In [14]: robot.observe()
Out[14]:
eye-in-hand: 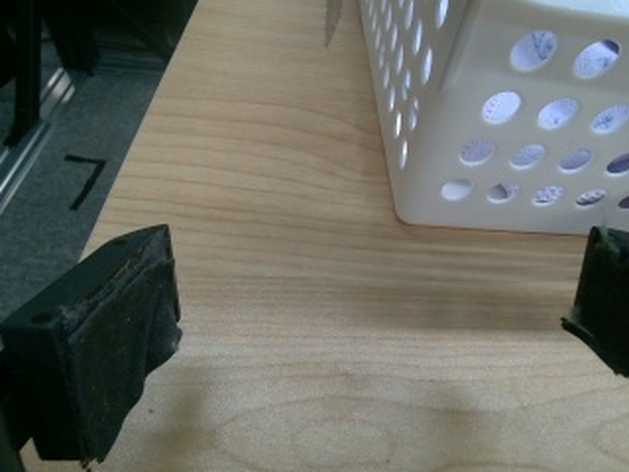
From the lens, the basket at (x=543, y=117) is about 108 mm away.
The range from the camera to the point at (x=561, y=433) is 109 mm.
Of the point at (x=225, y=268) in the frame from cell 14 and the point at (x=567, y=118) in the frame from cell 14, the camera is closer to the point at (x=567, y=118) in the frame from cell 14.
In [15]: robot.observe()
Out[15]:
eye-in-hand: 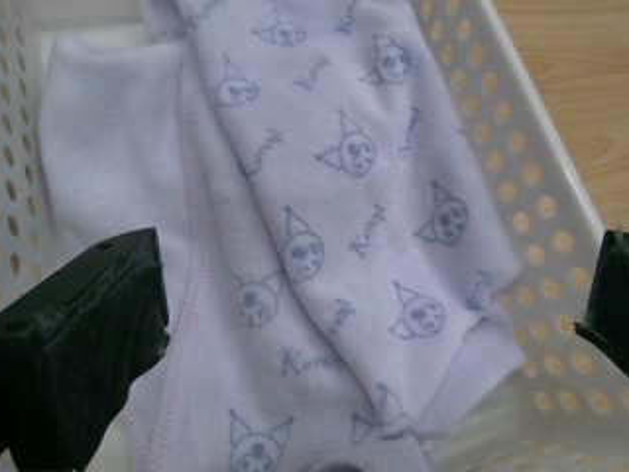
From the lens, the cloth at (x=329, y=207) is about 178 mm away.
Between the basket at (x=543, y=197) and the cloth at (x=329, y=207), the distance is 87 mm.
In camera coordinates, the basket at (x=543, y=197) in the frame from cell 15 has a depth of 168 mm.
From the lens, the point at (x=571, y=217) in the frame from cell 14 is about 140 mm away.
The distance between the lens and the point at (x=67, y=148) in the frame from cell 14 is 1039 mm.
